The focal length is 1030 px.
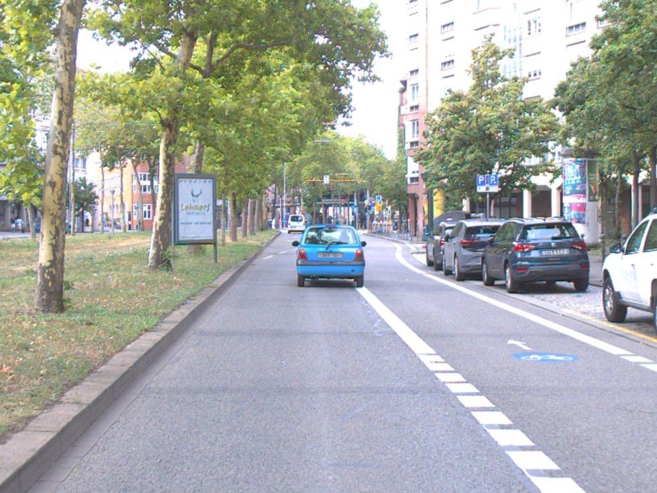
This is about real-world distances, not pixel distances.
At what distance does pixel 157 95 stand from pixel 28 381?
1484 centimetres

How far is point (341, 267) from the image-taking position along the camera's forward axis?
906 inches

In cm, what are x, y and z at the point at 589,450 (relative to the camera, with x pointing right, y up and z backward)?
(176, -131, -700)

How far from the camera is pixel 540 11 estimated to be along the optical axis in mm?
67085

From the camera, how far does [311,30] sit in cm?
3560

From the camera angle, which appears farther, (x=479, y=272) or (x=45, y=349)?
(x=479, y=272)

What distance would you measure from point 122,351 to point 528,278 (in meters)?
12.8

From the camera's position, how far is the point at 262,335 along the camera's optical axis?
13600 mm

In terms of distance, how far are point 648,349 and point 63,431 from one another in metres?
8.02

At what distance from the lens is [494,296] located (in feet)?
70.7

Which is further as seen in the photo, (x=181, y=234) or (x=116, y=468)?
(x=181, y=234)

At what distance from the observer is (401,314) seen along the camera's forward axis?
55.4ft

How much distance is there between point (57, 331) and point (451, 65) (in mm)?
68412

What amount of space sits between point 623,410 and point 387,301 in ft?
37.4

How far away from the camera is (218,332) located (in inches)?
545

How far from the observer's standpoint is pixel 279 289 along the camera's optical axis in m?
22.8

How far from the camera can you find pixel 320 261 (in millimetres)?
23020

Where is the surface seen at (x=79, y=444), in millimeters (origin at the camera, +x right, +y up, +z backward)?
(-1686, -1271, -6992)

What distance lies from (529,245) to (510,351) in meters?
9.73

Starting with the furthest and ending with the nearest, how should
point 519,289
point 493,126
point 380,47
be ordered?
point 493,126 → point 380,47 → point 519,289

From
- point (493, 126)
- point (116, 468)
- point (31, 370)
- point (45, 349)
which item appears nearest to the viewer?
point (116, 468)

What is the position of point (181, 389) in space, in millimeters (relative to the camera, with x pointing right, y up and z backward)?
(-1320, -1220, -9266)

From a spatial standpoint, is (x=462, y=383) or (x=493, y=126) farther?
(x=493, y=126)
